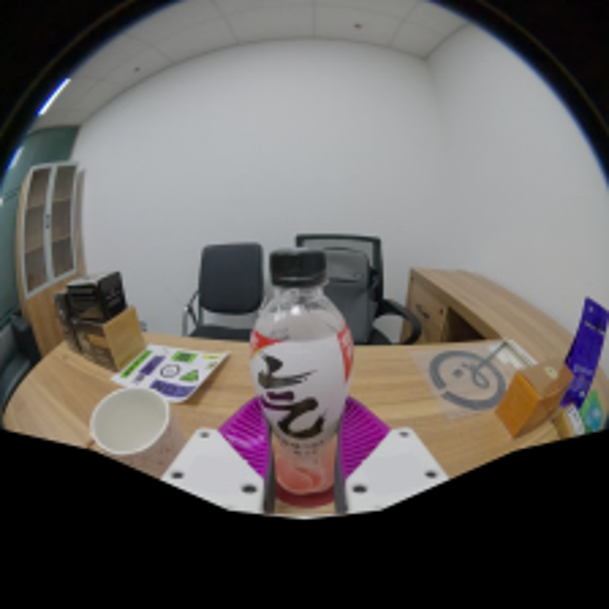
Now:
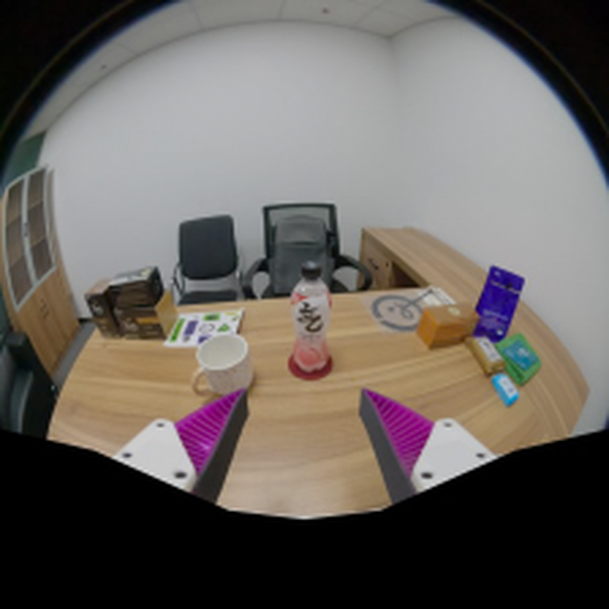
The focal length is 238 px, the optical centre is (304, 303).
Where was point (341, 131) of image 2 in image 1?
[386, 158]
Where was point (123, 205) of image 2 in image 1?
[150, 220]
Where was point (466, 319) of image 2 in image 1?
[563, 382]
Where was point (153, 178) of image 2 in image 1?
[182, 195]
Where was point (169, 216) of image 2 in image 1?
[196, 239]
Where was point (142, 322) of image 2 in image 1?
[93, 341]
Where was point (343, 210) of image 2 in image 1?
[390, 249]
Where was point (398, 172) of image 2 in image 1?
[449, 207]
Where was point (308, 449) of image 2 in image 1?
out of view
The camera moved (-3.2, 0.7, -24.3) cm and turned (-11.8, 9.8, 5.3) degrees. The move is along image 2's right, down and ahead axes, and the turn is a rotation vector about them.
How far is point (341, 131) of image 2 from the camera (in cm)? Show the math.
Match in image 1: (386, 158)
Lens distortion: too large to triangulate
Estimated depth ≈ 132.3 cm
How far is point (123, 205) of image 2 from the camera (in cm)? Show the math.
Match in image 1: (150, 220)
Lens distortion: too large to triangulate
Estimated depth ≈ 127.7 cm
